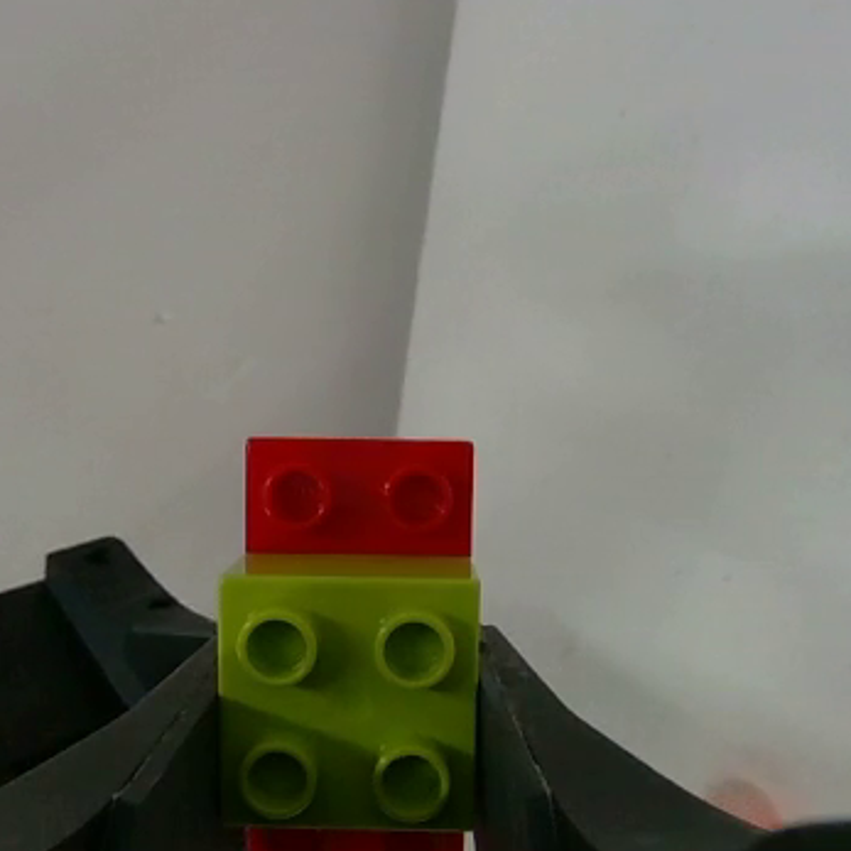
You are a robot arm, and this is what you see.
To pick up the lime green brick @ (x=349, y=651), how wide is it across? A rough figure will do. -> ~3 cm
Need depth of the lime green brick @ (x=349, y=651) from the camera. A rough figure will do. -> ~12 cm
